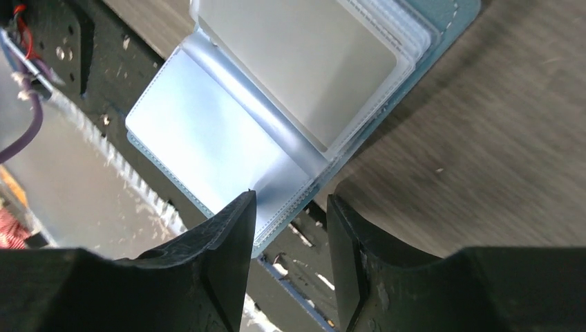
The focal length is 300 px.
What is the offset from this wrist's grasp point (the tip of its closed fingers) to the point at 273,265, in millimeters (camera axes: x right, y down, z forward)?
(-11, 48, 48)

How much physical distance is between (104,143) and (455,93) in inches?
10.68

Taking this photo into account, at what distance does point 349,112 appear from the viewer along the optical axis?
11.3 centimetres

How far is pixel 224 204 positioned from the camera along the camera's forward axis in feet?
0.53

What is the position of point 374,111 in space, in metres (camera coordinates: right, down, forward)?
(0.029, -0.020, 0.108)

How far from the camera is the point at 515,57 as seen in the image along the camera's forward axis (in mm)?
91

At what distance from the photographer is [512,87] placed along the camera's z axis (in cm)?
9.5

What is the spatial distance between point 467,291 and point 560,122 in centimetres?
8.9

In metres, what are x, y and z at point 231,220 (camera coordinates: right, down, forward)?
(-0.022, 0.019, 0.104)

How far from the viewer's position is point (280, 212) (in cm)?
15.2

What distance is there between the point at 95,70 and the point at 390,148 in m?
0.22

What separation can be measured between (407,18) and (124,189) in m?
0.28

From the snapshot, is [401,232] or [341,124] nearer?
[341,124]

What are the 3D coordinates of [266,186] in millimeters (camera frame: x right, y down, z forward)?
(-14, 10, 150)

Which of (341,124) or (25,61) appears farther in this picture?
(25,61)

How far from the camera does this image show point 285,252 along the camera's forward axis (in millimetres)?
187

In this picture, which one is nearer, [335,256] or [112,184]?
[335,256]

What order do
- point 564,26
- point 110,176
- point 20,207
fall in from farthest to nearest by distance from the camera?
point 20,207 → point 110,176 → point 564,26

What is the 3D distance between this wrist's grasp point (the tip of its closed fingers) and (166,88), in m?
0.08

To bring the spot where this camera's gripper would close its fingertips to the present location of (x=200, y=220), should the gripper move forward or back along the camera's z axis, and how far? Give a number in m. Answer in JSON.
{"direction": "forward", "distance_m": 0.072}

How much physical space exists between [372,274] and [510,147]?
75 mm

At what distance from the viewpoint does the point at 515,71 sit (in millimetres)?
92

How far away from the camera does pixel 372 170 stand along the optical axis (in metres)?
0.13

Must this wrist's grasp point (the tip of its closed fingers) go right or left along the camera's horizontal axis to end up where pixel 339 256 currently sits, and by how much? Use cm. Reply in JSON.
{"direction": "right", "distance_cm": 1.9}

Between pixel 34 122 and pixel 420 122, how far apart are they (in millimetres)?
306

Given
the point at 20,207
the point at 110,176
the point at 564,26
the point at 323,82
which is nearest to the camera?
the point at 564,26

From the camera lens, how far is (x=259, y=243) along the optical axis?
0.516 feet
